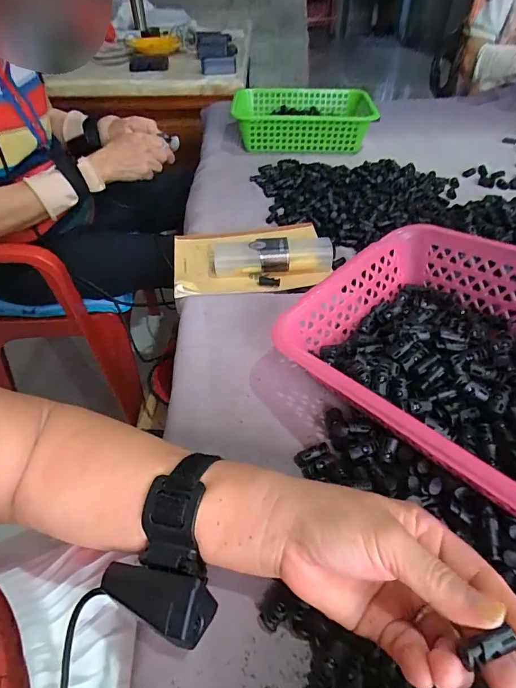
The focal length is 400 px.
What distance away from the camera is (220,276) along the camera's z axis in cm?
53.4

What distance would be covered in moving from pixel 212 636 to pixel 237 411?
0.171 metres

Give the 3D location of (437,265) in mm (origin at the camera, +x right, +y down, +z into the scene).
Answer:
(187, -82, 421)

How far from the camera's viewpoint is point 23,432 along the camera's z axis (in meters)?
0.281

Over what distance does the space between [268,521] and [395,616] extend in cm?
8.3

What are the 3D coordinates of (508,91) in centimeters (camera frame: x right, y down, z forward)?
(67.6, -67.9, 108.8)

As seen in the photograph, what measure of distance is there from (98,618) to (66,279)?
557mm

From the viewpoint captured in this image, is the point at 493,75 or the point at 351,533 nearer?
the point at 351,533

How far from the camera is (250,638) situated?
256 millimetres

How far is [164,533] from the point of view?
0.822 ft

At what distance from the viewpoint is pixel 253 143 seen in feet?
2.796

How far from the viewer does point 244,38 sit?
186.2 centimetres

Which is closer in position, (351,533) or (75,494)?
(351,533)

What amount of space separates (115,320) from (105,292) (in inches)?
2.20

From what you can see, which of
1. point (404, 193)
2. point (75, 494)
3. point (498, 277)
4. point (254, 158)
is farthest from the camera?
point (254, 158)

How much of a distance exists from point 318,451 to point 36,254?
55.2cm

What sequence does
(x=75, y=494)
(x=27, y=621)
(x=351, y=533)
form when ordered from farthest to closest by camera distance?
(x=27, y=621) > (x=75, y=494) > (x=351, y=533)

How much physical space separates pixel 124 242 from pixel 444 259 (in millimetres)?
597

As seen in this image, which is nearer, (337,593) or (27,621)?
(337,593)

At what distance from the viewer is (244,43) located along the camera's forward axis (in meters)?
1.887

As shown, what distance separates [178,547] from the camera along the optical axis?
0.251 m

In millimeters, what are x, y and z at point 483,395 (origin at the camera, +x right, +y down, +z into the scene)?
(174, 39, 312)

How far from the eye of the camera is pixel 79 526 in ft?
0.880
